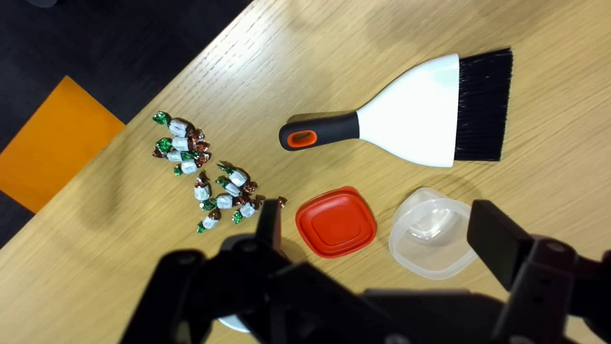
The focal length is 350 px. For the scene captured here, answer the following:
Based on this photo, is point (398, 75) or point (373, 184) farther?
point (373, 184)

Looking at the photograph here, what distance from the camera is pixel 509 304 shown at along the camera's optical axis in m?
0.08

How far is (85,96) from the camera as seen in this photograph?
1.27 m

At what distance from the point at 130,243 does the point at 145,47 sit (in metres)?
0.94

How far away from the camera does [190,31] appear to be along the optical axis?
1.23 meters

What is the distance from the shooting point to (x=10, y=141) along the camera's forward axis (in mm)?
1417

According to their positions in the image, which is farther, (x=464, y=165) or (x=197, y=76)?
(x=464, y=165)

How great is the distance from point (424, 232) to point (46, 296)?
65.9cm

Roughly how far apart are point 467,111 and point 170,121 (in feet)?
1.28

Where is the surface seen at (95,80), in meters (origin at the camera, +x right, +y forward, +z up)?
(-0.798, 1.310, 0.350)

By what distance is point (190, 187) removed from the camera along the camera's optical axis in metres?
0.51

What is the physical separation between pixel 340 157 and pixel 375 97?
0.314ft

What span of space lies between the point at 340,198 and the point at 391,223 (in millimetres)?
98

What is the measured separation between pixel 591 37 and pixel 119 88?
140.3cm

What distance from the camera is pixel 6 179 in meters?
1.40

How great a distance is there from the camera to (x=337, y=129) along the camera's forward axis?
45.4 centimetres

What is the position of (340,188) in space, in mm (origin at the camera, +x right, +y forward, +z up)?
(47, 517, -22)

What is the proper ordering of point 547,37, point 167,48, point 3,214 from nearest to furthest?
point 547,37
point 167,48
point 3,214

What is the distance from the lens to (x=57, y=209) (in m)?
0.53

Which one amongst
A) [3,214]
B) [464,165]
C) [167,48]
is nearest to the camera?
[464,165]

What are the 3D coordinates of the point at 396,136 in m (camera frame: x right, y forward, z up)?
(0.117, 0.465, 0.049)

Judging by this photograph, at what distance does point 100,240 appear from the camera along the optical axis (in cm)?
55.7

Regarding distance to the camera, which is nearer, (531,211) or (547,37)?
(547,37)
